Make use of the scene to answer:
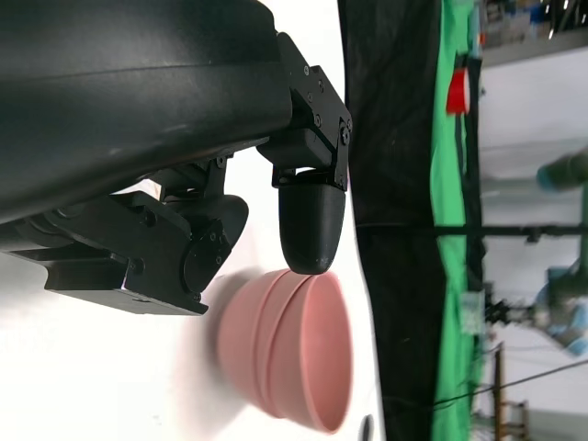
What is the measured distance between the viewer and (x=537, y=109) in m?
2.004

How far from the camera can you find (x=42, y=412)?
0.185 meters

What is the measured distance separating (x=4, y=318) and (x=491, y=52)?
3.039 meters

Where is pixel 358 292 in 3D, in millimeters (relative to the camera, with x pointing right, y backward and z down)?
(100, -607, 120)

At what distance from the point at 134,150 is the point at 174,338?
0.232 metres

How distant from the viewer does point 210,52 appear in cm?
7.1

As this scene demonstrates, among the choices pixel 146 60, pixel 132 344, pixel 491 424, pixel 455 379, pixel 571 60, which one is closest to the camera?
pixel 146 60

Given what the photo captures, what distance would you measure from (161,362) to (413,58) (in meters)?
0.752

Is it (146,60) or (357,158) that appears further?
(357,158)

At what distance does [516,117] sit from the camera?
204.7 cm

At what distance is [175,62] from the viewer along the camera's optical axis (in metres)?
0.065

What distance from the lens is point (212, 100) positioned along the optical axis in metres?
0.071

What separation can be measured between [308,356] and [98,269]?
0.899 feet

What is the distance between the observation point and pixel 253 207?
0.352 metres

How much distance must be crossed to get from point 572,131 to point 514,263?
2.878 ft

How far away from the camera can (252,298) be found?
0.269m

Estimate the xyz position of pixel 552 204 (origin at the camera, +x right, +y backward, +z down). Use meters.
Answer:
(1.211, -1.721, -0.077)

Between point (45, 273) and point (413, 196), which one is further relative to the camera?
point (413, 196)

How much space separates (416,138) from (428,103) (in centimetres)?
7.5

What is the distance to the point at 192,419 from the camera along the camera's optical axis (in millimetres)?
275

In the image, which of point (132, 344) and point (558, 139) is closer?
point (132, 344)

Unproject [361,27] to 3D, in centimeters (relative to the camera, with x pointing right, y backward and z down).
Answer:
(13.3, -76.7, -41.0)

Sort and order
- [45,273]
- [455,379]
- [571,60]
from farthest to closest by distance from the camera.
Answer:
[571,60]
[455,379]
[45,273]
